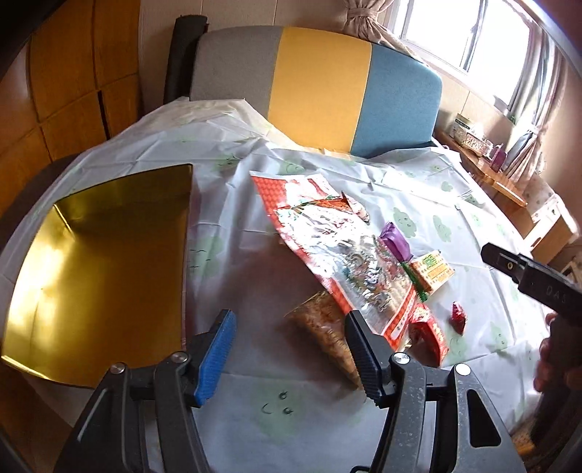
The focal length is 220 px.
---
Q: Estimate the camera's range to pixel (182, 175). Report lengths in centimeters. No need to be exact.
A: 27 cm
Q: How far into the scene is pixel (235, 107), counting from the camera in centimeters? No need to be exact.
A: 64 cm
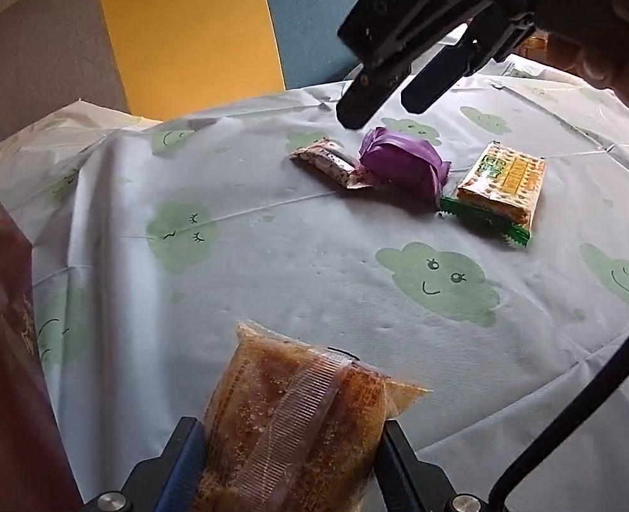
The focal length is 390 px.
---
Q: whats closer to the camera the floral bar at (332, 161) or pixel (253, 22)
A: the floral bar at (332, 161)
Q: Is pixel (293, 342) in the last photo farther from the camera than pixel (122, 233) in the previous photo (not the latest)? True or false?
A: false
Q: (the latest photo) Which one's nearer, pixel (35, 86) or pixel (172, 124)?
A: pixel (172, 124)
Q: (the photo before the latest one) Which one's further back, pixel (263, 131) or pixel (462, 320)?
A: pixel (263, 131)
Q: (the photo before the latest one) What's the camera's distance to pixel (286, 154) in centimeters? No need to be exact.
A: 40 cm
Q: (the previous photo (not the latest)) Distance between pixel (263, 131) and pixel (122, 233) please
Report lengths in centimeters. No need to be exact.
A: 61 cm
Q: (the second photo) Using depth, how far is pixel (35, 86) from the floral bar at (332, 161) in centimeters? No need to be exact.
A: 90 cm
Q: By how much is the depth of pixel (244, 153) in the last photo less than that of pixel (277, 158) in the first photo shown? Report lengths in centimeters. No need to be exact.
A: 6 cm
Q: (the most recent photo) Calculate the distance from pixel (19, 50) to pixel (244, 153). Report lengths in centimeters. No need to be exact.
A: 87 cm
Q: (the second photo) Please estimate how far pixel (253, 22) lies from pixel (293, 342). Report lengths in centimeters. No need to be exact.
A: 92 cm
